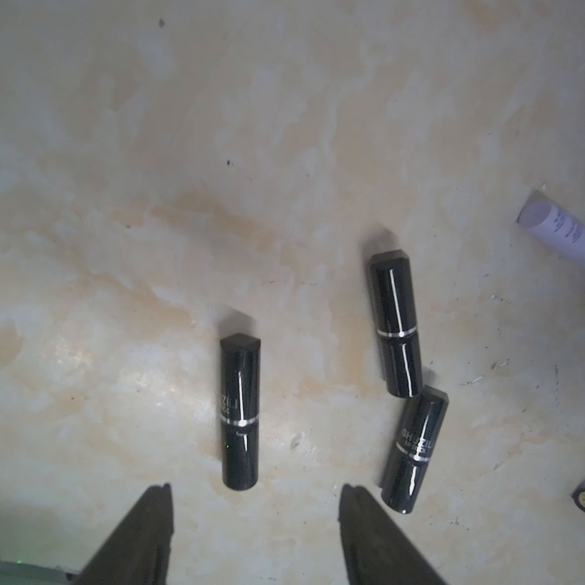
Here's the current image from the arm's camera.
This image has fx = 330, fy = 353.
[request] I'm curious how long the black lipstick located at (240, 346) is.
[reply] 7.8 centimeters
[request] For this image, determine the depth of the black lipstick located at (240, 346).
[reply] 15.3 centimeters
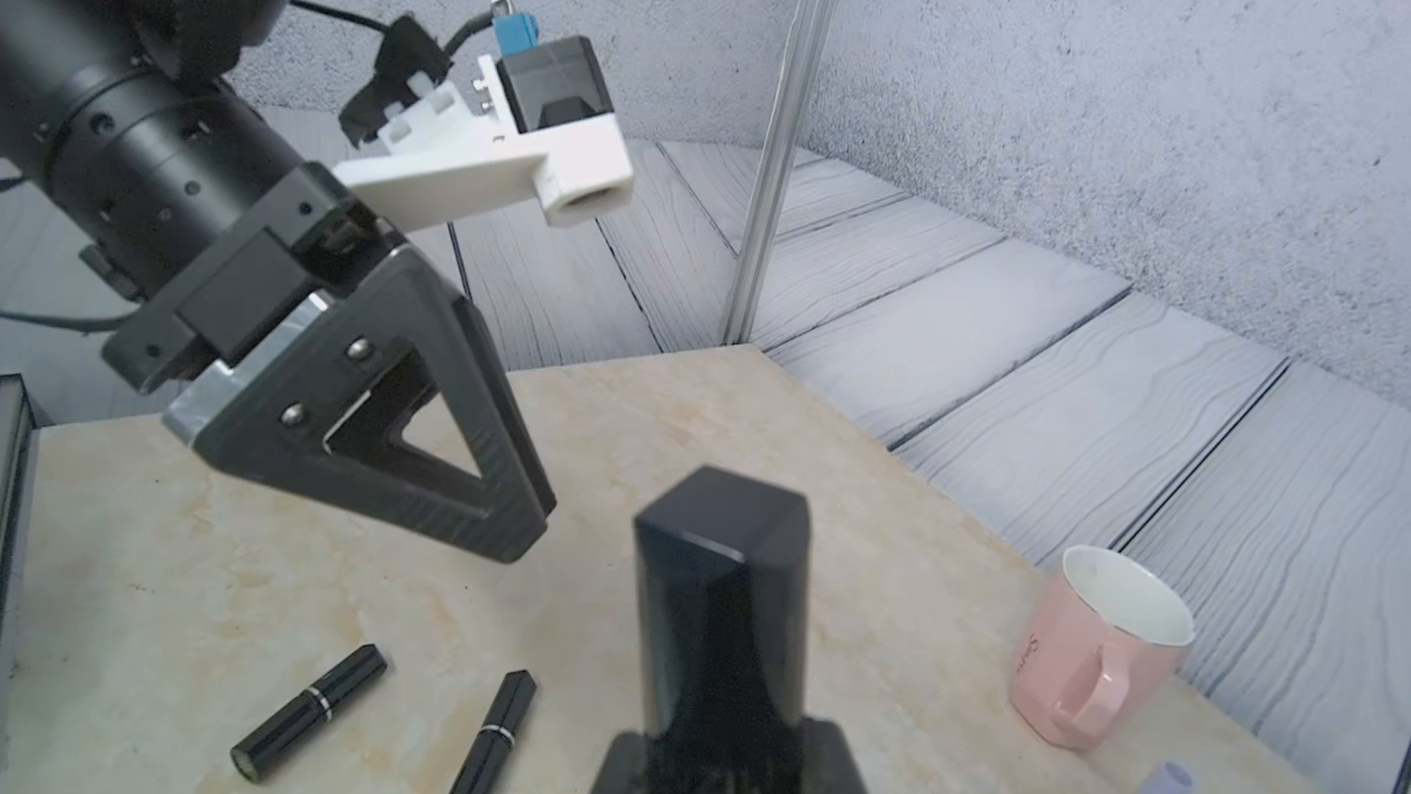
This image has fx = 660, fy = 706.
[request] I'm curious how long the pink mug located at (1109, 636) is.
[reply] 12.8 centimeters
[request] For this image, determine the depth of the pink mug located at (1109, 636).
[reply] 39.8 centimeters
